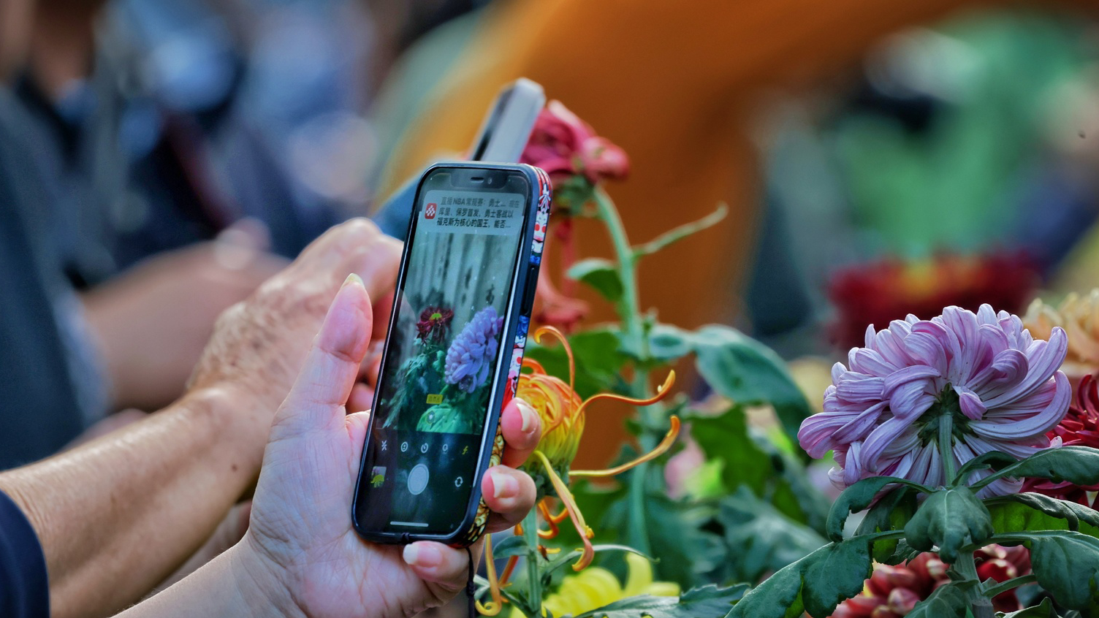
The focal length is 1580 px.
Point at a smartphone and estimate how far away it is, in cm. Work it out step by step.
Location: (454, 352)
Endpoints: (405, 542), (495, 166)
Size in pixels = sqrt((495 - 405)^2 + (542 - 166)^2) = 387 px
True size ≈ 14.5 cm
Distance = focal length * true size / size in pixels = 1580 * 14.5 / 387 = 59.2 cm
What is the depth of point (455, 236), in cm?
60.7
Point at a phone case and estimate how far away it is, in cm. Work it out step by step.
Location: (504, 370)
Endpoints: (445, 542), (534, 169)
Size in pixels = sqrt((534 - 445)^2 + (542 - 169)^2) = 383 px
True size ≈ 14.1 cm
Distance = focal length * true size / size in pixels = 1580 * 14.1 / 383 = 58.2 cm
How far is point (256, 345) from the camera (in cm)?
83.8
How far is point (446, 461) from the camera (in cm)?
59.0
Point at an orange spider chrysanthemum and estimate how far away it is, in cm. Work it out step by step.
Location: (564, 450)
Endpoints: (500, 609), (569, 343)
Size in pixels = sqrt((569 - 500)^2 + (609 - 343)^2) = 275 px
True size ≈ 10.6 cm
Distance = focal length * true size / size in pixels = 1580 * 10.6 / 275 = 60.9 cm
